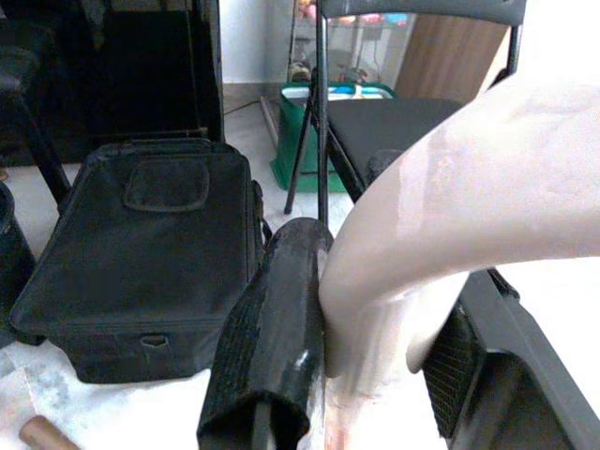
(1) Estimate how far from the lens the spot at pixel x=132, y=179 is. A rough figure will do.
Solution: 0.83m.
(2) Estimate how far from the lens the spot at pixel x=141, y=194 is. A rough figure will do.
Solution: 0.80m.
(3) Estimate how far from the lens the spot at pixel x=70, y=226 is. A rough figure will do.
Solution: 0.71m.
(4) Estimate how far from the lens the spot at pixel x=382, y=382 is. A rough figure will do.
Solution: 0.08m.
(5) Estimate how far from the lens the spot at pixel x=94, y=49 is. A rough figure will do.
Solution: 0.90m.
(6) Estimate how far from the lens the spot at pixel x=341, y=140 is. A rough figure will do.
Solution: 0.72m.
